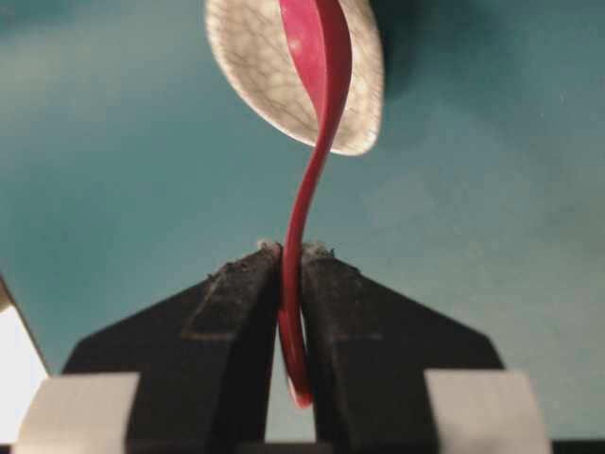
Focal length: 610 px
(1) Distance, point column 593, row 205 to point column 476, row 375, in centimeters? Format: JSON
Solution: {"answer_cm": 18}
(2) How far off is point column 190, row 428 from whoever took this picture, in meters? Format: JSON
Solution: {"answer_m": 0.08}
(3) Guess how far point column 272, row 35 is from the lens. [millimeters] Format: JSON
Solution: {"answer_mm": 250}
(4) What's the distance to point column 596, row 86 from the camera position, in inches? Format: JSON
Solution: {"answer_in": 9}
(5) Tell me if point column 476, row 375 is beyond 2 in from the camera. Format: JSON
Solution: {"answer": true}
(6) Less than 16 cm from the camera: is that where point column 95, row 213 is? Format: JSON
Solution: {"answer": false}
